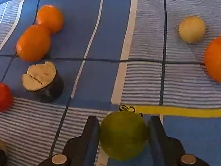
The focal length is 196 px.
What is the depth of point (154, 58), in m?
0.177
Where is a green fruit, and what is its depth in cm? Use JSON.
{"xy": [125, 139], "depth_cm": 11.5}
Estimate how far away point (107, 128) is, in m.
0.119
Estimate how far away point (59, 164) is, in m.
0.073
